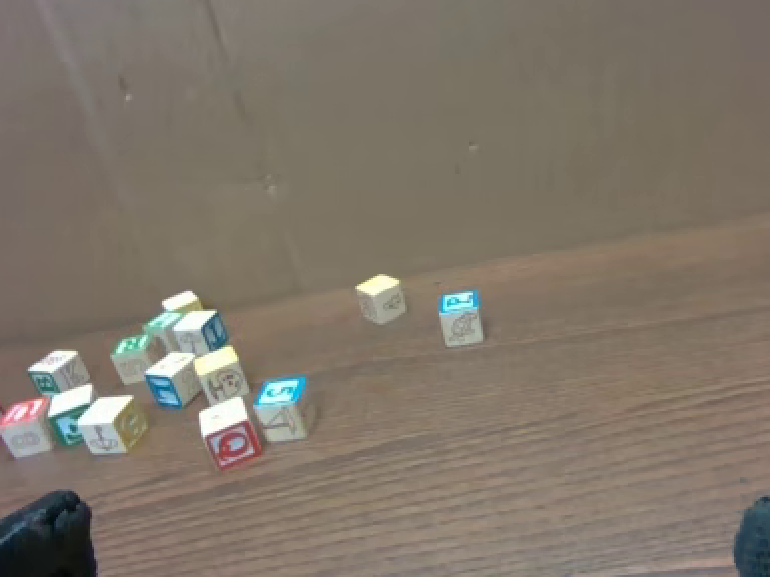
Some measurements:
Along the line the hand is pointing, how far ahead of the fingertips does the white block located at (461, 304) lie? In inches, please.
14.3 inches

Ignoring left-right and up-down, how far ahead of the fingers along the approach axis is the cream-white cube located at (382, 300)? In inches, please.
16.4 inches

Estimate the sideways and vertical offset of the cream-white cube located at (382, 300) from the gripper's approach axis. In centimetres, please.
4.4 centimetres to the left, 16.1 centimetres down

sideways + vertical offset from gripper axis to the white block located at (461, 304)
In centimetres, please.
2.0 centimetres to the right, 13.8 centimetres down

